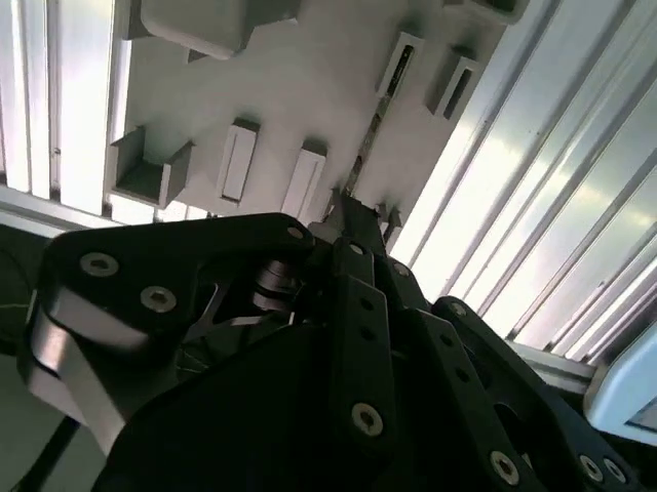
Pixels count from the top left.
camera range to the point at x=66, y=214	12.5 inches
relative depth the point at x=583, y=45 wrt the point at x=567, y=408	5.8 inches
distance from camera to the point at x=322, y=258	4.8 inches
the point at x=441, y=166 distance from viewpoint	11.2 inches
line length the point at x=372, y=300 to the point at x=583, y=45	9.6 inches
